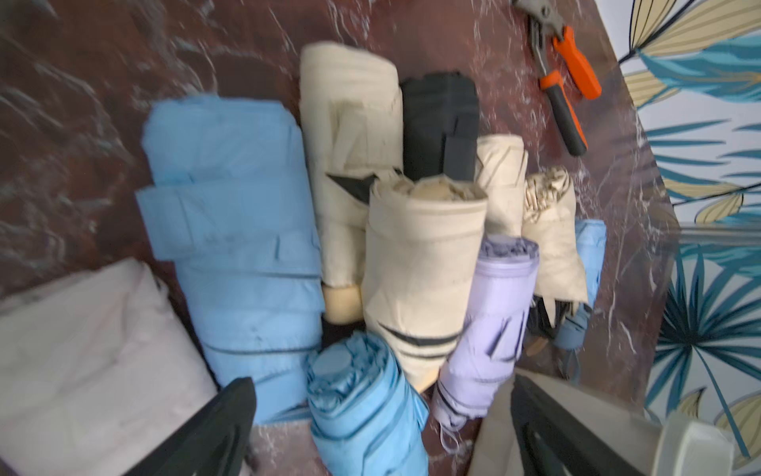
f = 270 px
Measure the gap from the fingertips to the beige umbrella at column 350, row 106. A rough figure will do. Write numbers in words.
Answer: five inches
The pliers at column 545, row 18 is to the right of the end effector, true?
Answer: yes
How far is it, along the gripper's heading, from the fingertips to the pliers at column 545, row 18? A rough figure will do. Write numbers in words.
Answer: twelve inches
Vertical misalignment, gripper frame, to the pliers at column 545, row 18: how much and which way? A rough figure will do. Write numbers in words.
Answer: up by six inches
